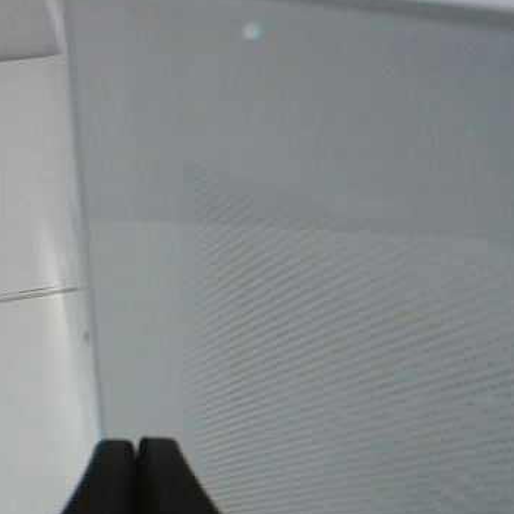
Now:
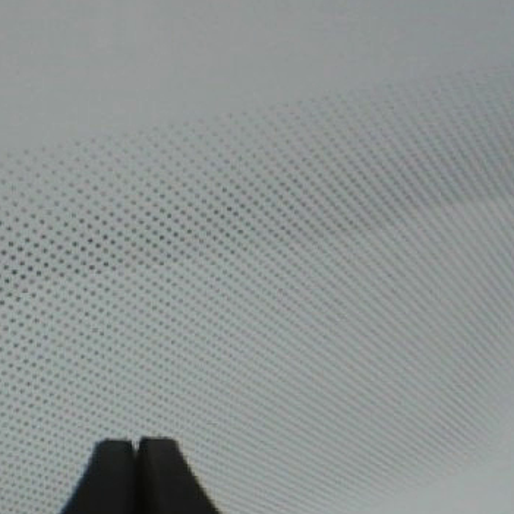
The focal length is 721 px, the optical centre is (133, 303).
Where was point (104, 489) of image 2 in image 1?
on the gripper
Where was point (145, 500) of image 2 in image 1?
on the gripper
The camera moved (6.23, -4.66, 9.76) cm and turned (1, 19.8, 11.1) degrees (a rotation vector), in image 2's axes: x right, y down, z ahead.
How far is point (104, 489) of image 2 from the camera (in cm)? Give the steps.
In image 1: it moves with the camera, so can't triangulate
Depth ≈ 9.8 cm
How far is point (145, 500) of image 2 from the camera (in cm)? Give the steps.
In image 1: it moves with the camera, so can't triangulate
Depth ≈ 9.8 cm
